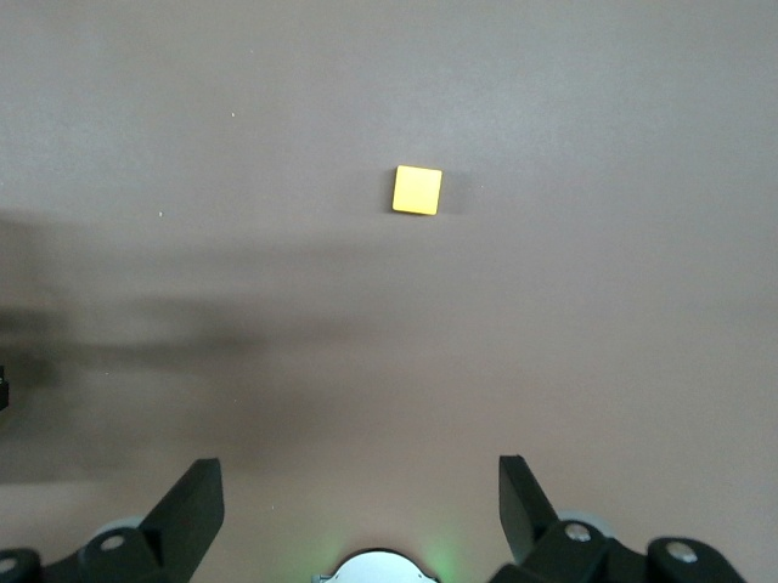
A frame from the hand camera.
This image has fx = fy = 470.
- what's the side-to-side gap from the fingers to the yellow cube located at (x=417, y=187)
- Right by 0.043 m.
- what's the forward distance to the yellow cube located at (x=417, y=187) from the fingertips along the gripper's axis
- 0.390 m.
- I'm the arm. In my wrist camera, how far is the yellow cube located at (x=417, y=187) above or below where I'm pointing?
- Up by 0.136 m.
